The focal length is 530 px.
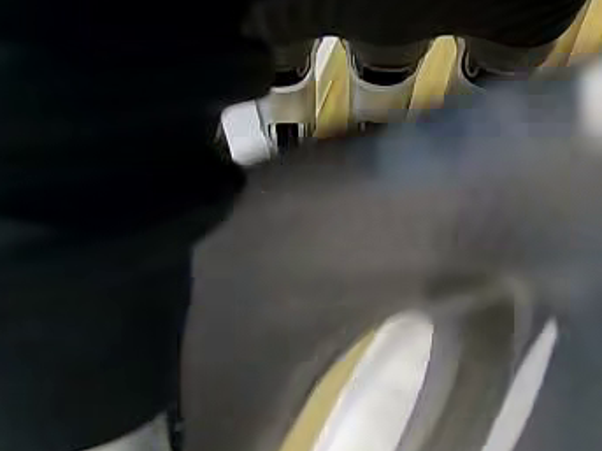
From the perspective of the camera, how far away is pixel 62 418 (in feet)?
0.193

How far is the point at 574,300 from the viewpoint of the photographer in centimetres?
13.1

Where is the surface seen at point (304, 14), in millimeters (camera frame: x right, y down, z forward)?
(0, -27, 69)

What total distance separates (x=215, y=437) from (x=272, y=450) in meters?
0.020

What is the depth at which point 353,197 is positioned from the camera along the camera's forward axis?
0.129 meters

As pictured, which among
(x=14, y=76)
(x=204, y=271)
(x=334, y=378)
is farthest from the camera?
(x=334, y=378)

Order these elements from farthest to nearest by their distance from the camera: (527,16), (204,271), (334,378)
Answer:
(334,378) > (204,271) > (527,16)

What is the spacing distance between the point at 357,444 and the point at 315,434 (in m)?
0.013

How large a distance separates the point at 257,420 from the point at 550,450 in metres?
0.077

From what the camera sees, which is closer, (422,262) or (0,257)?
(0,257)

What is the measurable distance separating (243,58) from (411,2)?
2.8cm

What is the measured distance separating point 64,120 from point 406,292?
111 millimetres

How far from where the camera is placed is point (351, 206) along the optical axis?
130mm

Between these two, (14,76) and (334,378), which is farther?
(334,378)

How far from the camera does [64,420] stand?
0.194ft

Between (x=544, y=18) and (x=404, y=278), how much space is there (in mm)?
79

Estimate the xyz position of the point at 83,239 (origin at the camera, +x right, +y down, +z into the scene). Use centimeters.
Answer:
(-2.1, 0.1, 5.2)

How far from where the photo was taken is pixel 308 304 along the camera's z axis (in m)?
0.140

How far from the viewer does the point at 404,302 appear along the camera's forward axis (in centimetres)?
14.5

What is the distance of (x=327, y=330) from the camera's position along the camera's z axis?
0.145 metres

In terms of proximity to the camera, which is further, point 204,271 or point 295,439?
point 295,439

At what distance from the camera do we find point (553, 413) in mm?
130

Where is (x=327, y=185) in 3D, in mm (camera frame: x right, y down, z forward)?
(6, -9, 127)
